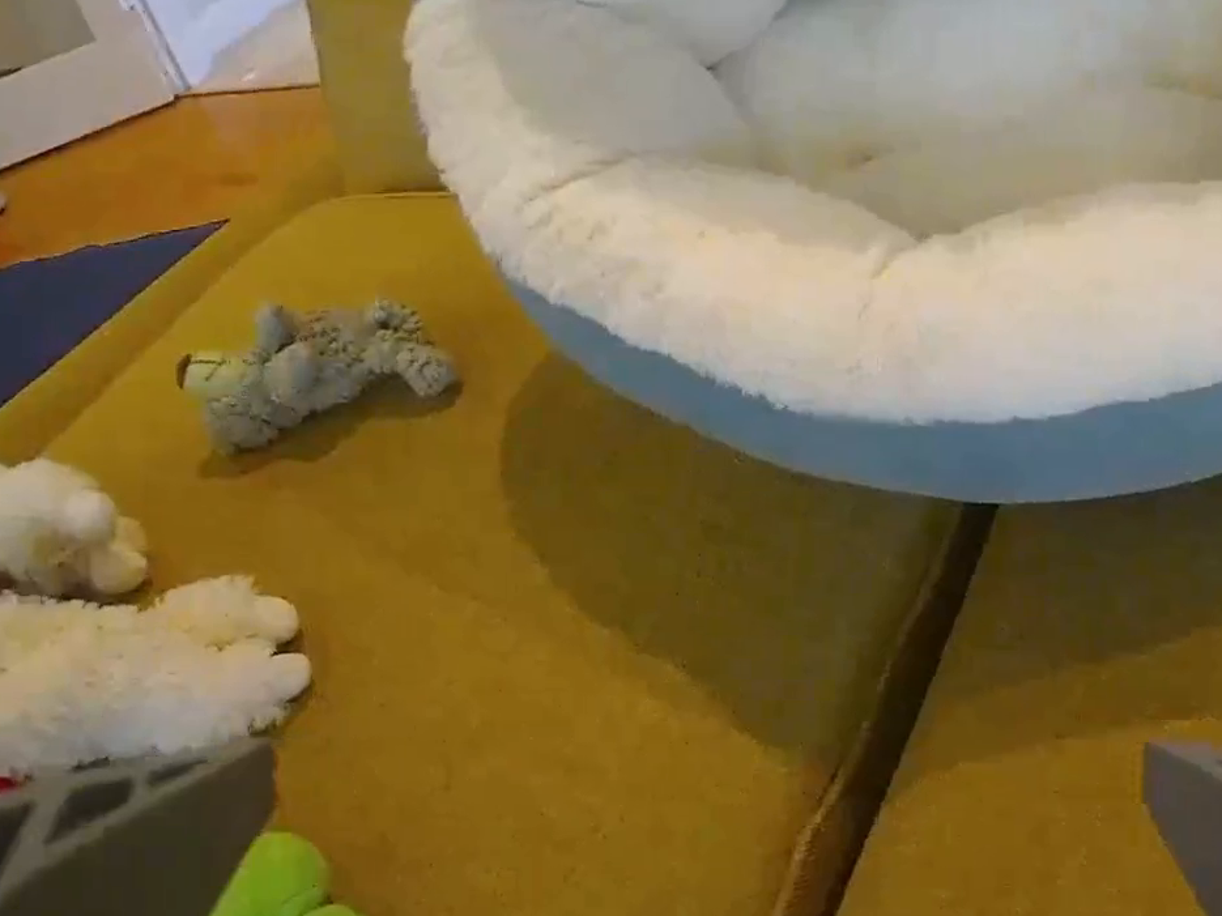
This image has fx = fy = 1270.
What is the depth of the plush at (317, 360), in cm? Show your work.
Physical size: about 12.2 cm
Opposite edges: (195, 394), (424, 332)
Size in the image = sqrt((424 - 195)^2 + (394 - 332)^2) = 237 px
Distance from the camera = focal length * physical size / size in the image = 1270 * 12.2 / 237 = 65.4 cm
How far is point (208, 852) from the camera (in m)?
0.097
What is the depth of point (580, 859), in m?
0.447
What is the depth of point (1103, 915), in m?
0.372
